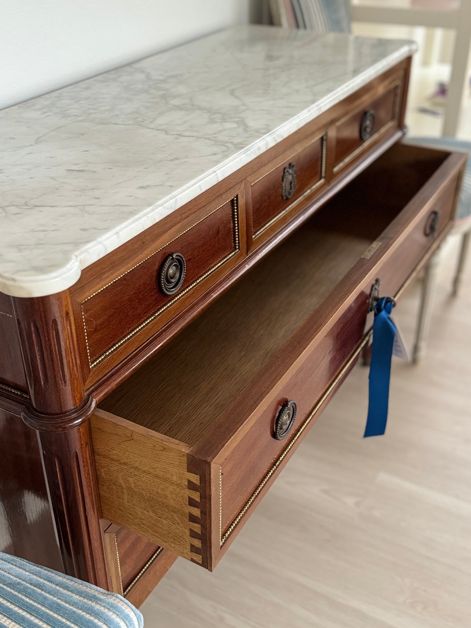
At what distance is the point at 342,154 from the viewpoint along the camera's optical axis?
1.19 meters

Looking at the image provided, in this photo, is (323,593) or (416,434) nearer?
(323,593)

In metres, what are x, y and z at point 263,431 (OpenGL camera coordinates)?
(0.03, -0.13, -0.75)

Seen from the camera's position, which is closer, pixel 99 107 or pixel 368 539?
pixel 99 107

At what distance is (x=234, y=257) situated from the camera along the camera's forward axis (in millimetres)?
903

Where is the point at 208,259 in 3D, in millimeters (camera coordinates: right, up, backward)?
(-33, 67, -846)

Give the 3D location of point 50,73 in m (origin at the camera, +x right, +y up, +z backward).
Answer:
(-0.29, 0.38, -1.07)

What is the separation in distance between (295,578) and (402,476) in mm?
325

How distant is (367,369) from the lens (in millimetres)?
1621

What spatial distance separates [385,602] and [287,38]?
106 centimetres

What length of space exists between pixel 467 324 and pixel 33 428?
4.49 ft

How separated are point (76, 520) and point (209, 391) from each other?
24cm

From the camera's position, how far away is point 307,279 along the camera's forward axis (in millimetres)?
1161

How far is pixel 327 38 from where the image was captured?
4.47ft

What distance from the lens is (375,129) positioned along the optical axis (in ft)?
4.33

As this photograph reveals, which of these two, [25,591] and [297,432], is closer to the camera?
[25,591]

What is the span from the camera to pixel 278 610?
107 centimetres

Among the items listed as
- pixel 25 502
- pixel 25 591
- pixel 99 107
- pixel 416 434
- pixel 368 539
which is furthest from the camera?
pixel 416 434

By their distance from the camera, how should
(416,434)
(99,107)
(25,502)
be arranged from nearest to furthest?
(25,502), (99,107), (416,434)

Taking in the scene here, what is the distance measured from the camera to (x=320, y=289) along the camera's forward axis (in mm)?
1128

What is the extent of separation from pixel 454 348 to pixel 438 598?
2.43 feet

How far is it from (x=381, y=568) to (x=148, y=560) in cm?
45

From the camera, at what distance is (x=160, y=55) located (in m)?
1.27
